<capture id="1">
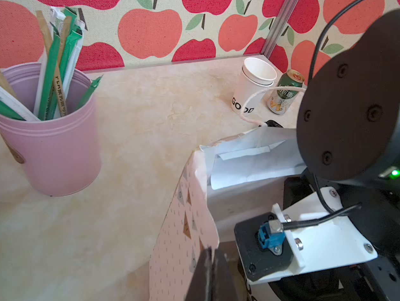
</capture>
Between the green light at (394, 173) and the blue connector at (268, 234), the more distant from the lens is the blue connector.
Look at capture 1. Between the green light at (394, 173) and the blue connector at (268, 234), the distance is 8 cm.
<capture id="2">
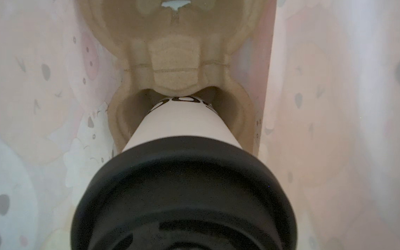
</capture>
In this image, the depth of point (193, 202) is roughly 6 cm.
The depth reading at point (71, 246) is 8 cm.
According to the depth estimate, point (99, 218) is 7 cm from the camera.
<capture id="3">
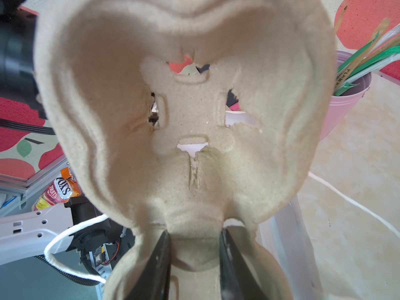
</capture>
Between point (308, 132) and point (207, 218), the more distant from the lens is point (207, 218).
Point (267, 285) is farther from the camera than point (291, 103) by 2 cm.
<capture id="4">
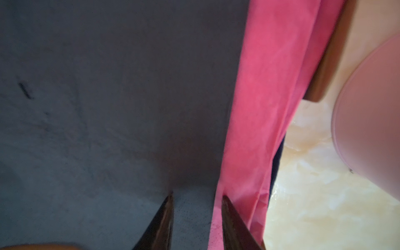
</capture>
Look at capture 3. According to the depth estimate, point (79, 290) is 38 cm from the camera.
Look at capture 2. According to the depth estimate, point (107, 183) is 7 cm from the camera.
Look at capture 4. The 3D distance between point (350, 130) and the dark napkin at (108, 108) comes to 15 cm.
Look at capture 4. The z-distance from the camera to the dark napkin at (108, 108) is 8 cm.
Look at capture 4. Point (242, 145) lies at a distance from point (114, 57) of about 8 cm.
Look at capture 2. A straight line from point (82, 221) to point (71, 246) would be 1 cm long.
